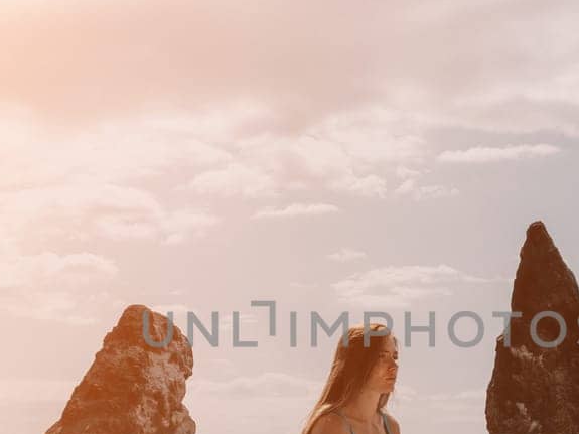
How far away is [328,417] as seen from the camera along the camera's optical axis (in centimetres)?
742

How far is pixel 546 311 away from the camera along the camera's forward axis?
236ft

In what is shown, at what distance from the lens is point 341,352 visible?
300 inches

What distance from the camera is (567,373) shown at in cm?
6970

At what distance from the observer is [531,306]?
239 feet

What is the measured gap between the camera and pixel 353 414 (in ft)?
24.7

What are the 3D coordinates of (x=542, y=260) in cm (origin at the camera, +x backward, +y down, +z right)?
(-7424, 357, 2026)

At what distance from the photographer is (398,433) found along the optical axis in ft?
25.5

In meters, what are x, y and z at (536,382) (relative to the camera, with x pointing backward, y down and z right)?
(-69.77, 12.64, 18.81)

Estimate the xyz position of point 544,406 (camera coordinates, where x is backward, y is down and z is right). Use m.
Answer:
(-69.02, 14.37, 19.28)

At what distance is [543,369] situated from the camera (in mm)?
69956

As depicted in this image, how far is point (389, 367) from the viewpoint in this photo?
753 cm
